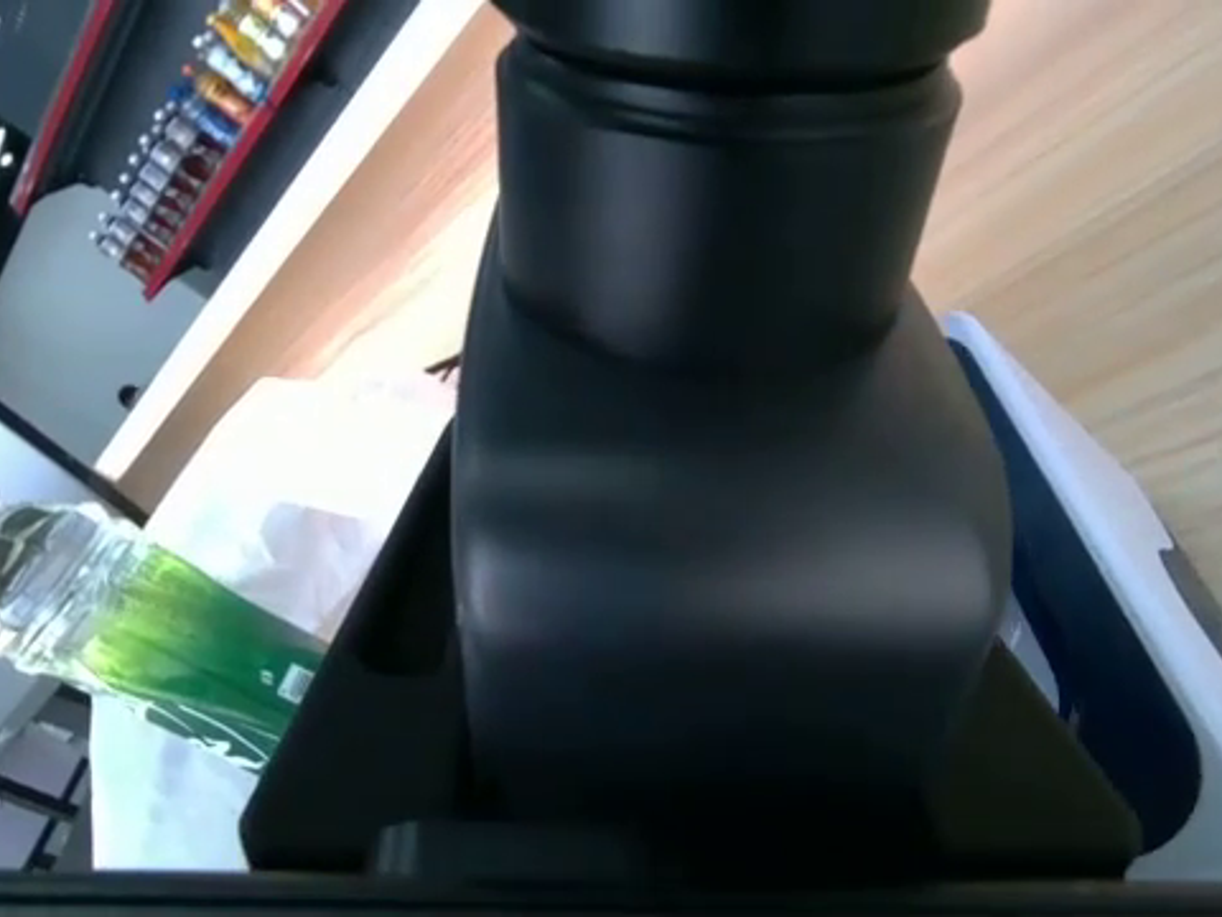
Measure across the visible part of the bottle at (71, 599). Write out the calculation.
Real size ≈ 6.4 cm
Endpoints: (37, 674), (110, 517)
Size in pixels = sqrt((110 - 37)^2 + (674 - 517)^2) = 173 px
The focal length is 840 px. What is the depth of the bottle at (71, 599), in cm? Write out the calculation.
Distance = focal length * real size / size in pixels = 840 * 6.4 / 173 = 31.1 cm
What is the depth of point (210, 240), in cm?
247.1
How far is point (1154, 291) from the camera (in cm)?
21.5
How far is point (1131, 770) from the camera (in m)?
0.099
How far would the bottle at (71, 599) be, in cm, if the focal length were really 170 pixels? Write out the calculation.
Distance = focal length * real size / size in pixels = 170 * 6.4 / 173 = 6.3 cm
